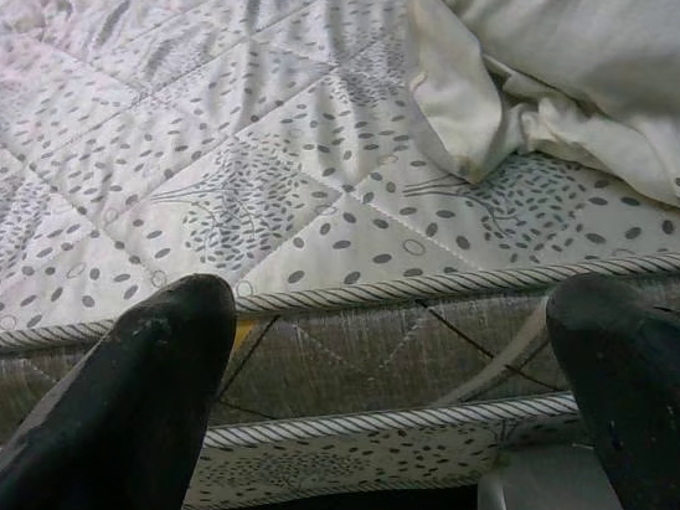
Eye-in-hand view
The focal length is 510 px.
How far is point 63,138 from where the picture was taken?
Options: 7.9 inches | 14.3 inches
14.3 inches

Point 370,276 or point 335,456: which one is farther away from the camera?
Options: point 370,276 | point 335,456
point 335,456

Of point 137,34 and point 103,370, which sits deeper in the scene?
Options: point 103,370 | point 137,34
point 137,34

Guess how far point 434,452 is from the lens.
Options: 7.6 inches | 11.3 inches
11.3 inches

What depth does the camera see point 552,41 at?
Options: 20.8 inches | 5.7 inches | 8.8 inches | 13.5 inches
8.8 inches

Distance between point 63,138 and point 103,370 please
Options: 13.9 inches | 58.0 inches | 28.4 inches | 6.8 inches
13.9 inches

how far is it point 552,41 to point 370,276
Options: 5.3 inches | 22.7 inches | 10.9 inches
5.3 inches

